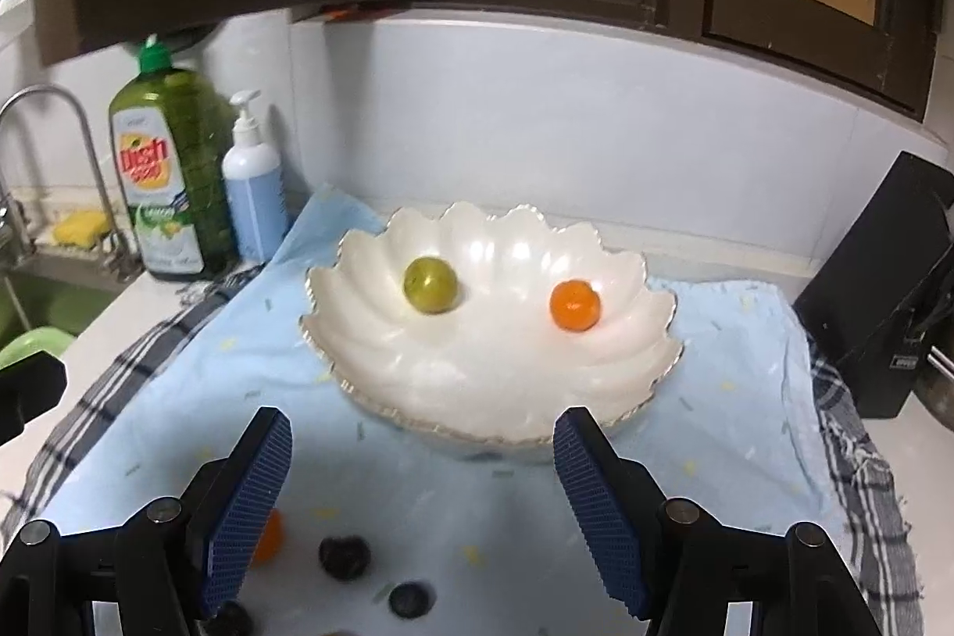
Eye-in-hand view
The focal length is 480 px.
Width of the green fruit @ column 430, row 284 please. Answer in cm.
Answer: 4.7 centimeters
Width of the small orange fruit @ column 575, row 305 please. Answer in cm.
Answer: 4.5 centimeters
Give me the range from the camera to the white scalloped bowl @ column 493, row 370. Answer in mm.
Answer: 369 millimeters
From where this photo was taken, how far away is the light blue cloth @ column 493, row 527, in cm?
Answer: 25.9 centimeters
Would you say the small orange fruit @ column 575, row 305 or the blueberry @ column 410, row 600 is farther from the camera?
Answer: the small orange fruit
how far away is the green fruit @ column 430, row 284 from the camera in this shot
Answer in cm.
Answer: 39.9 centimeters
